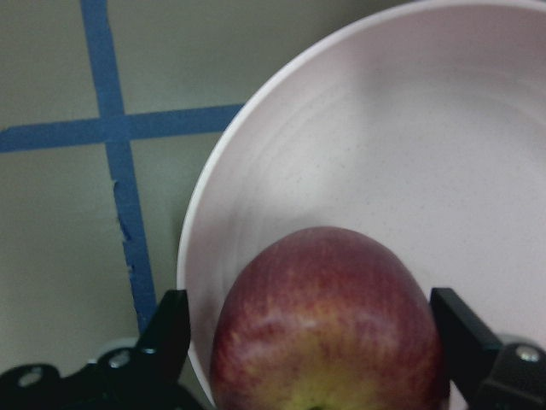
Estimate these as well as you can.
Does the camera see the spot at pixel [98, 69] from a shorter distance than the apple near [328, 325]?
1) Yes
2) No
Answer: 2
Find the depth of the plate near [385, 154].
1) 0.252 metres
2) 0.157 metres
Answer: 2
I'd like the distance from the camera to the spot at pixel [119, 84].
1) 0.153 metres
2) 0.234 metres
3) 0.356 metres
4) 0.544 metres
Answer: 1
